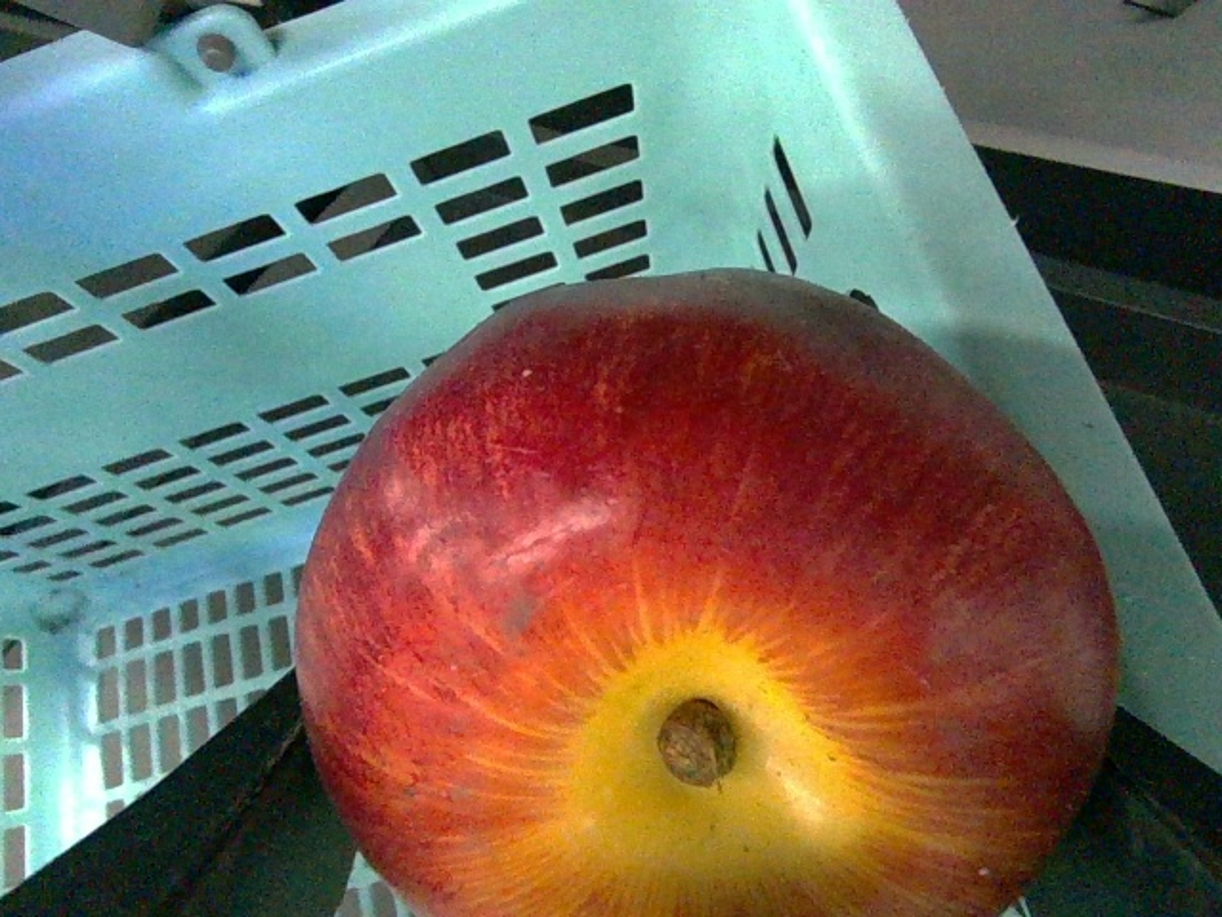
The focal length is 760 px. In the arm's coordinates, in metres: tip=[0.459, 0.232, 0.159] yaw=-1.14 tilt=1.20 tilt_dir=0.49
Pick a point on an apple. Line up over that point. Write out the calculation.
Apple: at (707, 612)
Where the gripper would land: (671, 638)
Offset right in the image ≈ 0.005 m
Offset up in the image ≈ -0.015 m (measured parallel to the ground, though from here the point appears above the landing spot)
Image right, in the arm's axes = (cos(yaw), sin(yaw)) = (cos(-1.14), sin(-1.14)) = (0.418, -0.909)
Image up, in the arm's axes = (-sin(yaw), cos(yaw)) = (0.909, 0.418)
Move = offset right × image right + offset up × image up = 0.005 × (0.418, -0.909) + (-0.015) × (0.909, 0.418) = (-0.012, -0.011) m
Goal = tip + move = (0.459, 0.232) + (-0.012, -0.011) = (0.447, 0.221) m
Length of the move = √((-0.012)² + (-0.011)²) = 0.016 m
Already lined up (within 0.02 m)? 0.016 < 0.02, so yes
